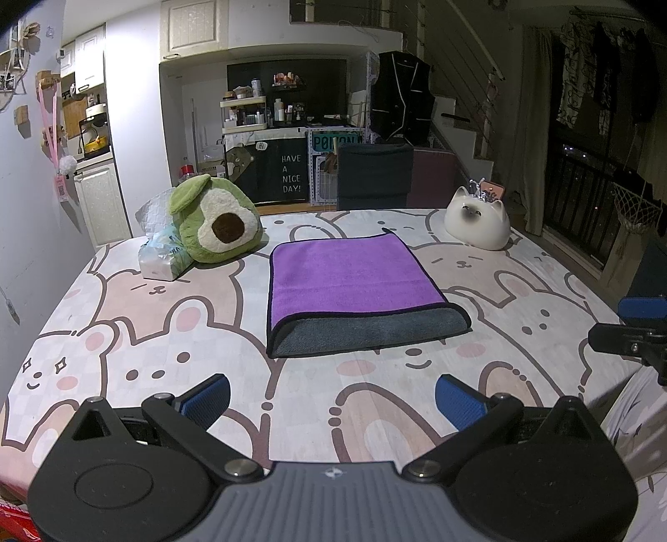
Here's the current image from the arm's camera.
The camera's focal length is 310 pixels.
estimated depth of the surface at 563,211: 2.35m.
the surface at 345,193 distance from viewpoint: 1.39m.
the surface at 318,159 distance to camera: 2.06m.
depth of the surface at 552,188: 2.40m.
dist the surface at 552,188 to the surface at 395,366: 3.18m.
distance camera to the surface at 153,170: 1.81m.
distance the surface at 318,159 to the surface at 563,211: 2.39m.
